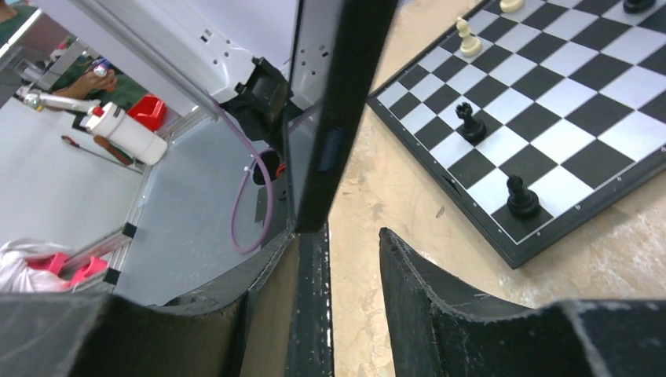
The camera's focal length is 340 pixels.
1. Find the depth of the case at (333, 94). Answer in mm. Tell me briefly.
The distance between the lens and the case at (333, 94) is 84mm.
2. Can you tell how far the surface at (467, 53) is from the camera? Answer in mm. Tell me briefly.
The surface at (467, 53) sits 415mm from the camera.
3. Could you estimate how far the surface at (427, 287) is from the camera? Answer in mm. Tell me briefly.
Looking through the camera, the surface at (427, 287) is about 82mm away.
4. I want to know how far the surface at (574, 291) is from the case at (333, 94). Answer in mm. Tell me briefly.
The segment joining the surface at (574, 291) and the case at (333, 94) has a length of 266mm.
